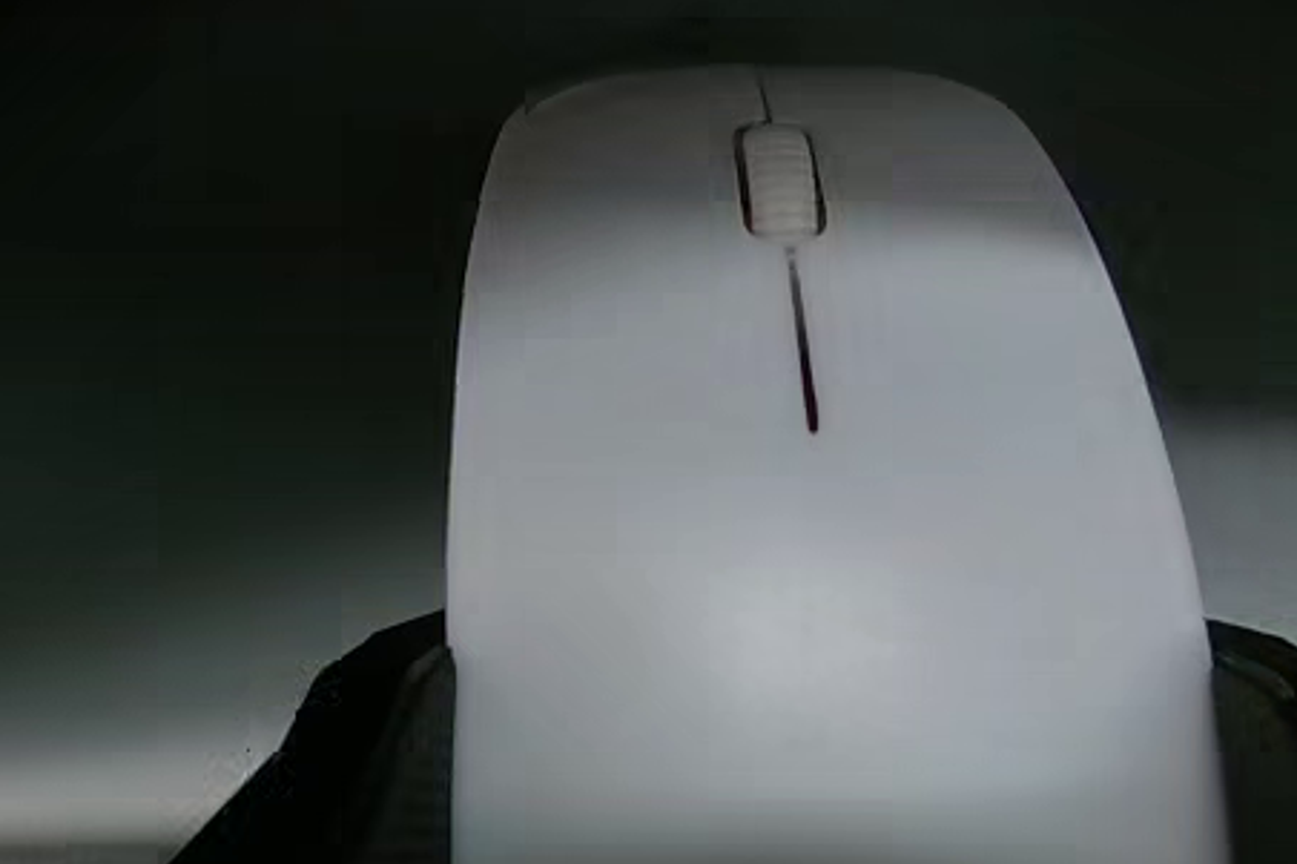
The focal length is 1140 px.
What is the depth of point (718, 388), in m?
0.090
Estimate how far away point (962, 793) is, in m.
0.077
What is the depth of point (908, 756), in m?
0.078
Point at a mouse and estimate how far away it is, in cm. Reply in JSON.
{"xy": [839, 810], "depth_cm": 7.6}
